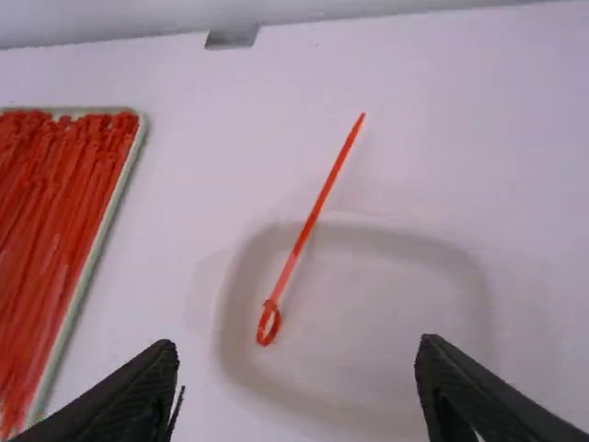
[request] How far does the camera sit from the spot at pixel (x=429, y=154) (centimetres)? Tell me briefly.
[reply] The spot at pixel (x=429, y=154) sits about 31 centimeters away.
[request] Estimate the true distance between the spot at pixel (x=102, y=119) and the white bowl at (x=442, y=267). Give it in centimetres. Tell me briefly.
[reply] About 40 centimeters.
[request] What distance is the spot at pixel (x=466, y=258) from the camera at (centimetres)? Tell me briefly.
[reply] It's 24 centimeters away.
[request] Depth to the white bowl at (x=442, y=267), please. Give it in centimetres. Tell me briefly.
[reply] It's about 26 centimeters away.
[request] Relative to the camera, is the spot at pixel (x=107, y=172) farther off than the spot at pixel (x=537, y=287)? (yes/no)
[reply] Yes
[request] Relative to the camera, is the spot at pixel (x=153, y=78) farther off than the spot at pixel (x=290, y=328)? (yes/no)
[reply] Yes
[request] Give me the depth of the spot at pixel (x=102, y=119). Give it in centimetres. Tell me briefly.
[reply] Around 42 centimeters.
